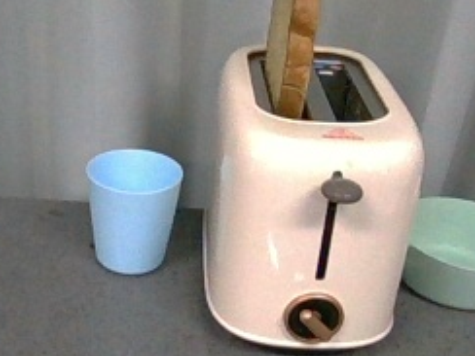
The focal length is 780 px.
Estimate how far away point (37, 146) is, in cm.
75.0
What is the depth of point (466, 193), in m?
0.743
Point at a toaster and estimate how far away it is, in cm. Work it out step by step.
Location: (310, 213)
Edge pixels: (214, 186), (413, 210)
Apparent size = sqrt((413 - 214)^2 + (210 - 186)^2) = 200 px
Actual size ≈ 13.1 cm
Depth = focal length * actual size / apparent size = 780 * 13.1 / 200 = 51.1 cm
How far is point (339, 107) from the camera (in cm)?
56.9
